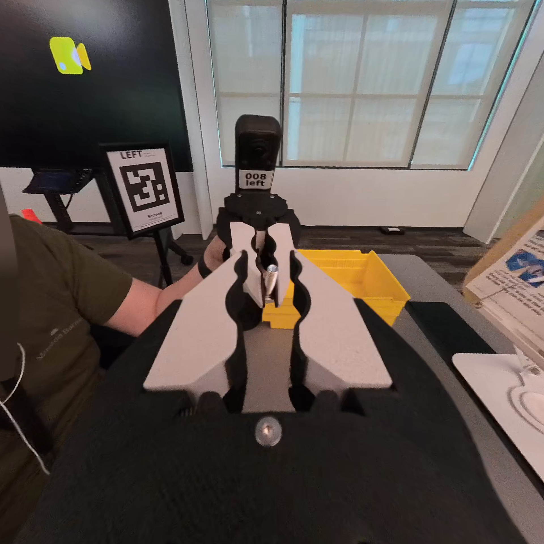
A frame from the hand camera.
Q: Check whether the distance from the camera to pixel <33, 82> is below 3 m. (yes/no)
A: Yes.
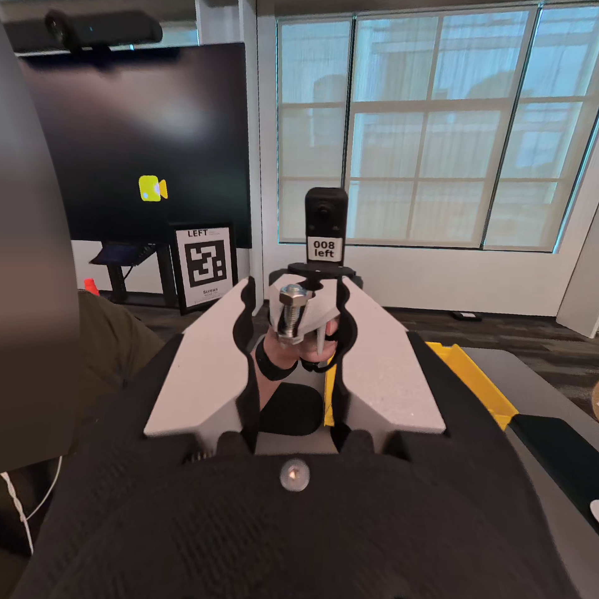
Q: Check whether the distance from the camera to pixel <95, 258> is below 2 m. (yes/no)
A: Yes.
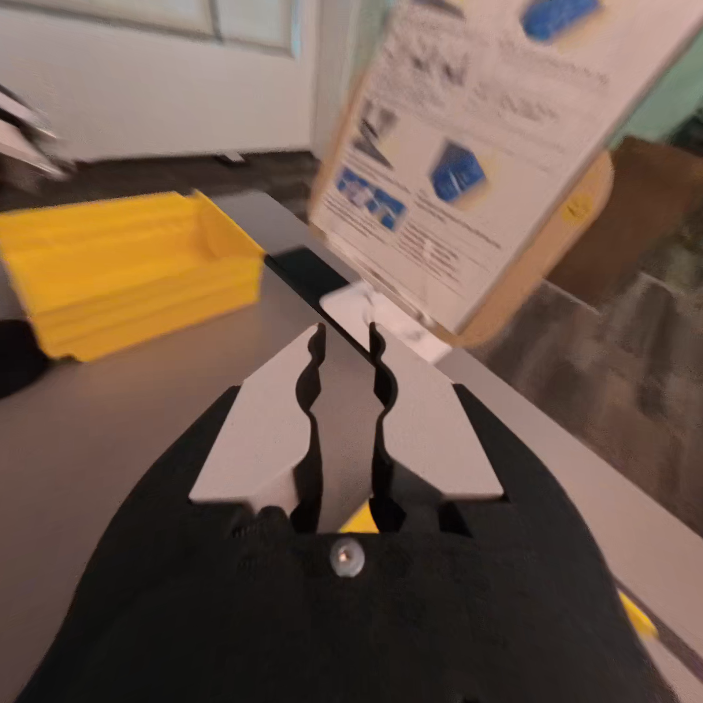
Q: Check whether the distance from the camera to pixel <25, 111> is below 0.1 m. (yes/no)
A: No.
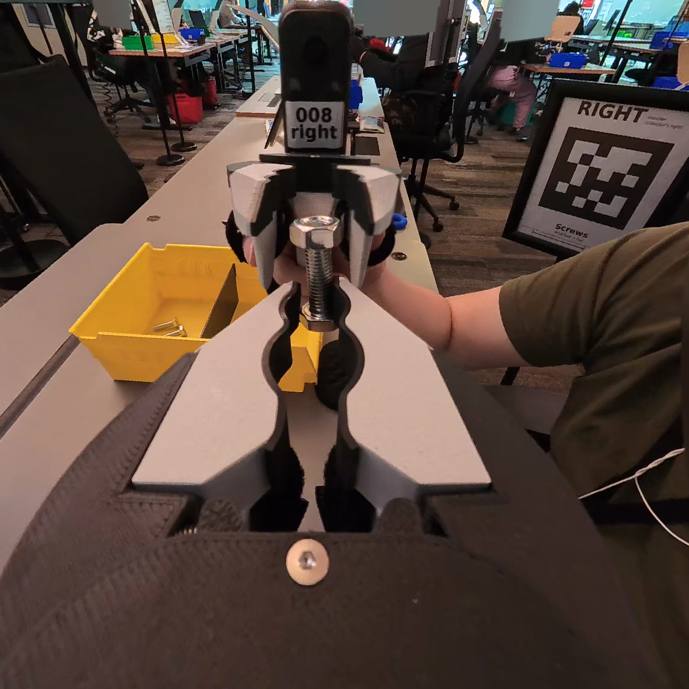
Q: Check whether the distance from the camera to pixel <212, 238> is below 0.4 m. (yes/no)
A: No.
